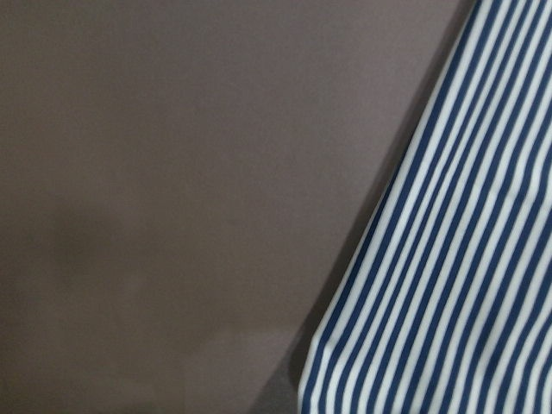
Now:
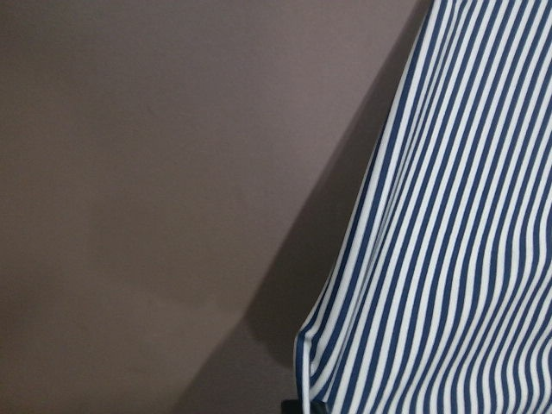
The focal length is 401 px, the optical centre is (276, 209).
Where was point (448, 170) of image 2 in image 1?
[449, 103]
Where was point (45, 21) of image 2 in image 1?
out of view
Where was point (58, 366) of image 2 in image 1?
out of view
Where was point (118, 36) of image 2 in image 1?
out of view
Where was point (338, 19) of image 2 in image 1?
out of view
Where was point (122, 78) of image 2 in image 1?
out of view
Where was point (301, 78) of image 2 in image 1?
out of view
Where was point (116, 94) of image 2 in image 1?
out of view
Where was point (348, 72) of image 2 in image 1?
out of view
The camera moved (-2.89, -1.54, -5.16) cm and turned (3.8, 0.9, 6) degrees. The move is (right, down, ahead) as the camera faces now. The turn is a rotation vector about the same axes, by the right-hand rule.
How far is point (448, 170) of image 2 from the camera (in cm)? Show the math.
Same point in image 1: (449, 103)
Lens distortion: small
Without the rotation = (449, 103) rotated by (-3.8, -0.9, -6) degrees = (428, 115)
Disparity in y = 115 − 170 = -55 px
Pixels from centre = 115 − 209 = -94 px
Depth = (focal length × move down − pixels from centre × move ahead) ÷ disparity = (401 × (-1.54) − (-94) × (-5.16)) ÷ (-55) = (-617.54 − 485.04) ÷ (-55) = -1102.58 ÷ (-55) = 20.0 cm
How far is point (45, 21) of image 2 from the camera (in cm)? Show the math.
Same point in image 1: out of view, so can't triangulate
Depth by eye ≈ 19.7 cm
